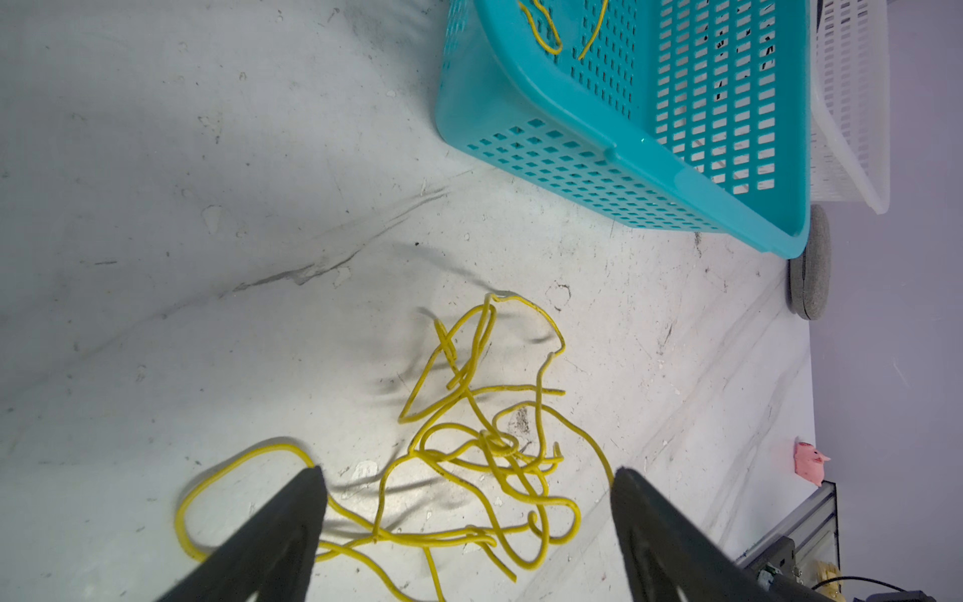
[request] Compute the distance along the gripper's forward axis from the finger tips to the teal basket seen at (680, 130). Give it in centimetres. Digits only.
[reply] 24.1
[request] What planar move lines the claw up with the teal basket, no forward motion (centimetres)? Digits only. Use signs: + is right and down.
[reply] [17.4, -7.7]
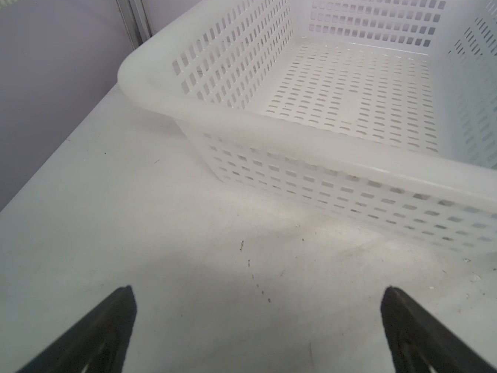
[request] Compute the distance along the gripper's forward axis from the finger tips to the white basket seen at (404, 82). Give it in centimetres. Digits only.
[reply] 24.2
[request] What planar move lines the claw up with the white basket, no forward motion (centimetres)? Digits only. Positive means right and down.
[reply] [17.5, -3.1]
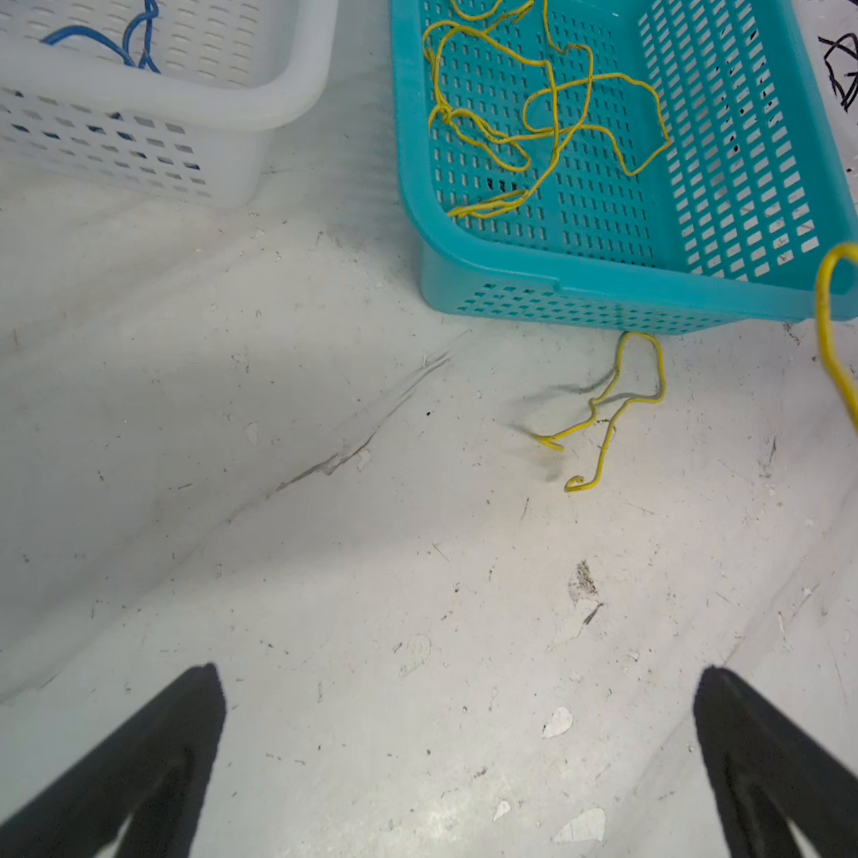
[request] Compute the distance along the gripper's forward axis from the finger tips to the teal basket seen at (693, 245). Give it in centimetres. Digits only.
[reply] 30.1
[request] What planar move lines the claw up with the teal basket, no forward motion (centimetres)? Digits only. Count right and down as positive.
[reply] [16.9, -3.8]
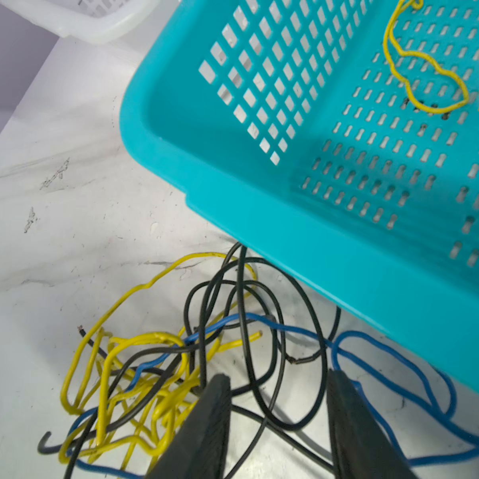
[request] Compute the distance along the gripper's forward axis from the finger tips to the white basket seen at (92, 20). Give it in centimetres. Digits only.
[reply] 12.3
[request] What planar move lines the claw up with the teal basket seen at (476, 226), no forward motion (centimetres)? Digits only. Count right and down as positive.
[reply] [11.3, -2.3]
